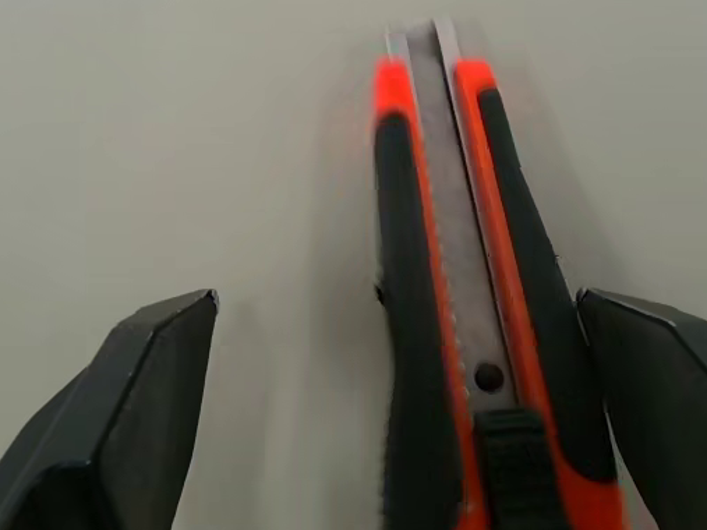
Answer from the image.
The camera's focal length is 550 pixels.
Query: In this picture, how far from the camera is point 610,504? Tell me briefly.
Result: In this image, the depth of point 610,504 is roughly 75 millimetres.
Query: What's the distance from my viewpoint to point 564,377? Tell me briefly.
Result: Point 564,377 lies at roughly 86 millimetres from the camera.
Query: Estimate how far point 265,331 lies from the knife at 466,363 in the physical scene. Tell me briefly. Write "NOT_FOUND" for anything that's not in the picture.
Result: The vector from the knife at 466,363 to point 265,331 has a length of 40 millimetres.
